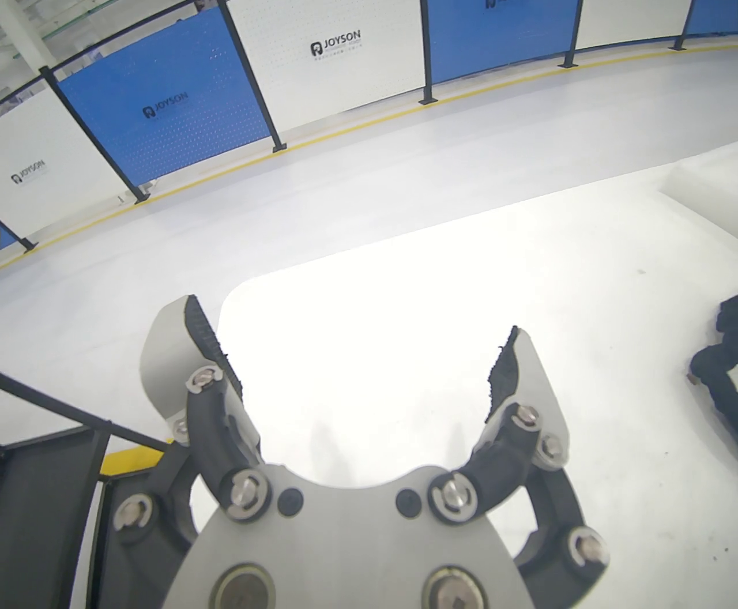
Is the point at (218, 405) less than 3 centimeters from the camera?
nope
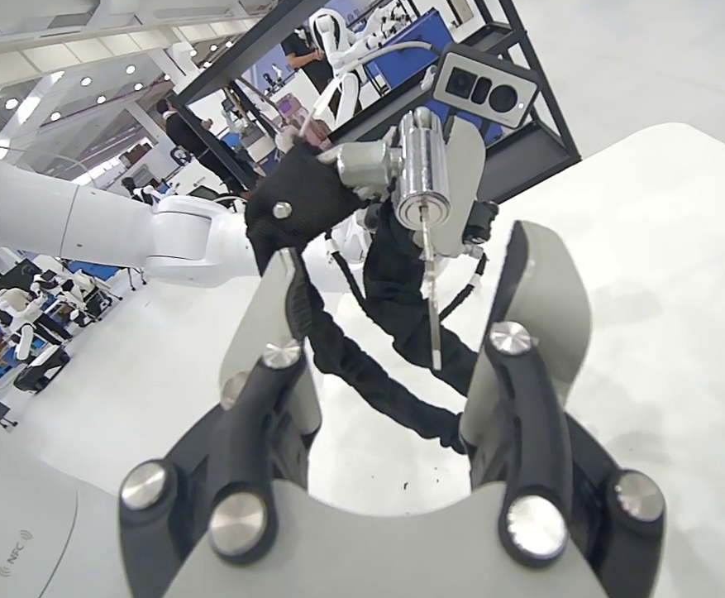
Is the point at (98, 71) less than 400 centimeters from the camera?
nope
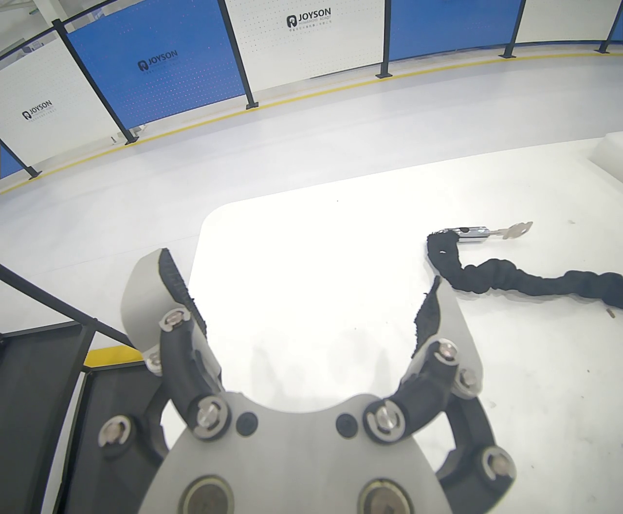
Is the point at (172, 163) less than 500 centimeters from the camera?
yep
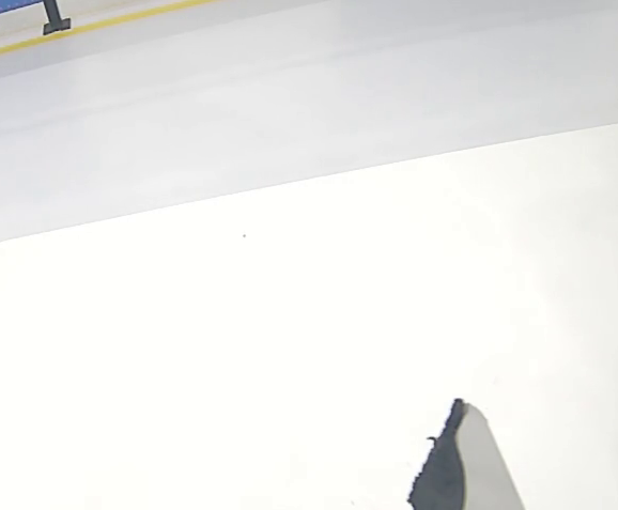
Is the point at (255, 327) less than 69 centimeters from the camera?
yep
